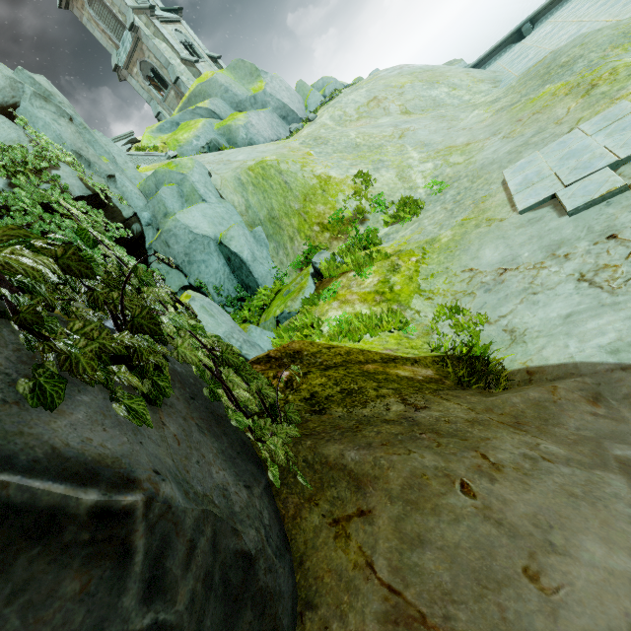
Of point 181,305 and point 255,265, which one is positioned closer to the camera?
point 181,305

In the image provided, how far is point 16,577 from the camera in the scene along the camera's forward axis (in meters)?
0.65

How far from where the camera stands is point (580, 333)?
3.92 m

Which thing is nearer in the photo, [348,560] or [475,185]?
[348,560]

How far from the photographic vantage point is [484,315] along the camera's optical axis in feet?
16.8

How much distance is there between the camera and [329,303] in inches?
294

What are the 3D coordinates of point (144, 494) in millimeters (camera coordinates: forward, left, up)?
(872, 473, -494)

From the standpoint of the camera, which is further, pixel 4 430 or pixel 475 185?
pixel 475 185

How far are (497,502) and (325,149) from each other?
14538 mm

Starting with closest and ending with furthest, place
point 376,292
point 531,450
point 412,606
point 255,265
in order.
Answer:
point 412,606 < point 531,450 < point 376,292 < point 255,265

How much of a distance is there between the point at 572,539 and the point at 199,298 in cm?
583

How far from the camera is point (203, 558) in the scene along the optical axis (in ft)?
3.34

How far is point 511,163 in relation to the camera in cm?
831

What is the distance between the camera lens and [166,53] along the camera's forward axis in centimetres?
2822

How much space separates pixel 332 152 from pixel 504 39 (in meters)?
17.6

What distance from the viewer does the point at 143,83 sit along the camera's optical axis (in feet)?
98.9

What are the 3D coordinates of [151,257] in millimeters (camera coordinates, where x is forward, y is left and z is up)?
(12773, 6646, 2335)

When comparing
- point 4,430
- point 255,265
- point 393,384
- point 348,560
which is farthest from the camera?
point 255,265

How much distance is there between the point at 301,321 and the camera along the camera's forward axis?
7.19 metres

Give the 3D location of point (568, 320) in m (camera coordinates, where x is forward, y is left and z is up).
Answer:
(4.16, -3.33, -0.07)

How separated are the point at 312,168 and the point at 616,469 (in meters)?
12.5

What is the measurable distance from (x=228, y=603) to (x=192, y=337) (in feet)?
4.39

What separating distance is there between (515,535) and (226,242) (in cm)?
1163
